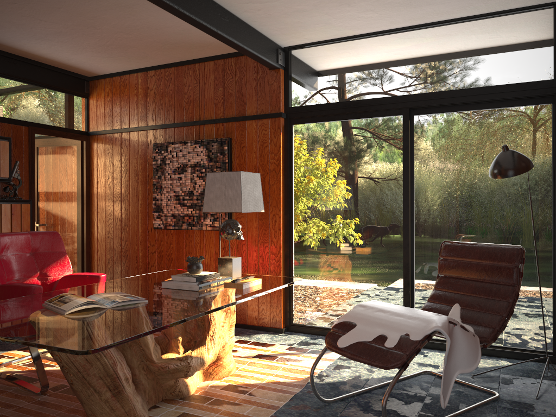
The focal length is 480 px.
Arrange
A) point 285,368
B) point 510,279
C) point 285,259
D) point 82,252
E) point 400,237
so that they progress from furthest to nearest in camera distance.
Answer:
point 82,252, point 285,259, point 400,237, point 285,368, point 510,279

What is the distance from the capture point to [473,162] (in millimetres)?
3716

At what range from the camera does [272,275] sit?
4349 millimetres

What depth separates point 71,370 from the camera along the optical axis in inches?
87.0

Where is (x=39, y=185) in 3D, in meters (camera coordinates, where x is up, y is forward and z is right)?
(0.26, 5.50, -2.73)

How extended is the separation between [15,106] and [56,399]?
300 cm

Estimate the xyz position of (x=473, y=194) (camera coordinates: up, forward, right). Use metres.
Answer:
(0.11, 3.72, 1.51)

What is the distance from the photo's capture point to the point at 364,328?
264 cm

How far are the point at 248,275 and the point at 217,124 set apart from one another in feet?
5.70

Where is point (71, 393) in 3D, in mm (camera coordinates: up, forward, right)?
(-1118, 2904, -1246)

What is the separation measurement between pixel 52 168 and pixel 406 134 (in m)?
3.91

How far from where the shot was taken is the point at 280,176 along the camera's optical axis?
4310 millimetres

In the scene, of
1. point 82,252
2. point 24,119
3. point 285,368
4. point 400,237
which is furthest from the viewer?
point 82,252

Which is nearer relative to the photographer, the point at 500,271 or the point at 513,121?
the point at 500,271

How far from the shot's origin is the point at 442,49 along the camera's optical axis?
3770mm

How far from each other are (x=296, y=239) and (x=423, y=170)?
1.25 m

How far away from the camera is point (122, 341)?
1.79m

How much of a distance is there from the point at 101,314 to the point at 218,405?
3.08ft

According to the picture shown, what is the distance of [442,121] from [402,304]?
4.93 ft

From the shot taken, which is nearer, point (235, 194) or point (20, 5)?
point (235, 194)

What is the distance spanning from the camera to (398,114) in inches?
154

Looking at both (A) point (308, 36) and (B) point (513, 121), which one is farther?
(A) point (308, 36)

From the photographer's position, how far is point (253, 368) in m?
3.35
